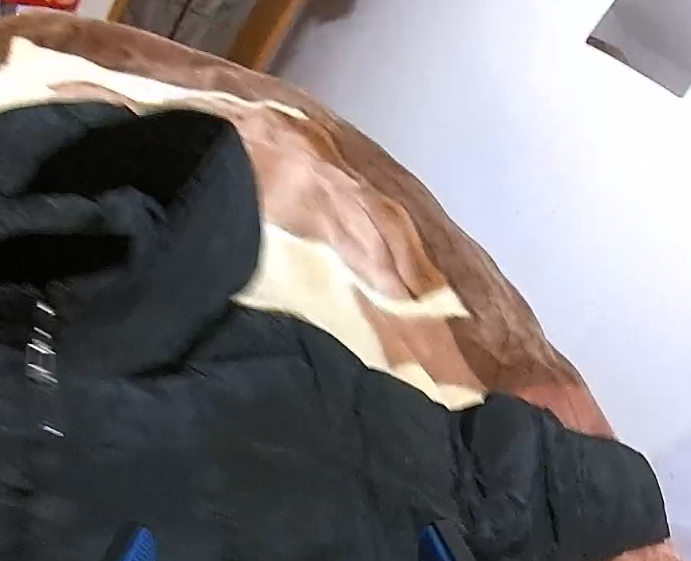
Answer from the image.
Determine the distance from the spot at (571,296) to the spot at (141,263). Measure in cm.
approximately 127.8 centimeters
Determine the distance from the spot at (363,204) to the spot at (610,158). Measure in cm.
approximately 96.5 centimeters
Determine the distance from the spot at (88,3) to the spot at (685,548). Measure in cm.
approximately 319.0 centimeters
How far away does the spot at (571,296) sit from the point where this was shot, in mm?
approximately 1302 millimeters
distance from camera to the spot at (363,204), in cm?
approximately 69.9 centimeters
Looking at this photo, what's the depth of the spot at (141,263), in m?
approximately 0.281 meters
